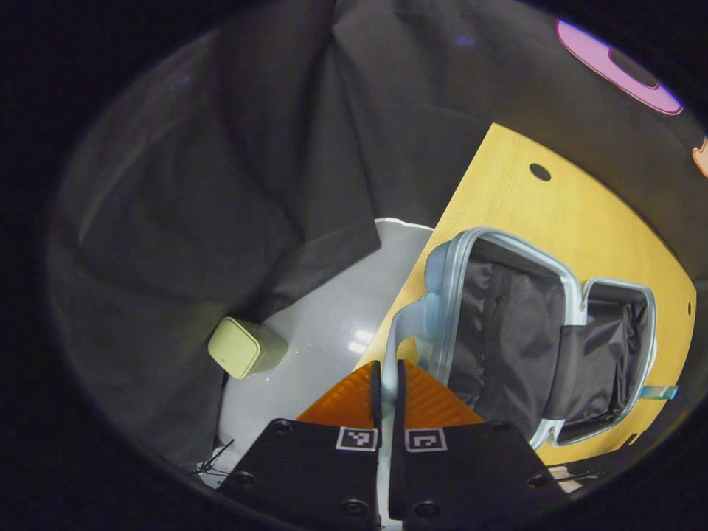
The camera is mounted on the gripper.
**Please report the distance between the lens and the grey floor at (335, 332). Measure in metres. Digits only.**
0.961

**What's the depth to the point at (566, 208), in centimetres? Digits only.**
30.9

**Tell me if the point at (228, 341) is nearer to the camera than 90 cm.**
Yes.

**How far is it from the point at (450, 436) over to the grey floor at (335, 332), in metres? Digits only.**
0.946

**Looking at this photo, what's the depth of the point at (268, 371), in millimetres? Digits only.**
939

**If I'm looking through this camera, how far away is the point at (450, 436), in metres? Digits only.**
0.056

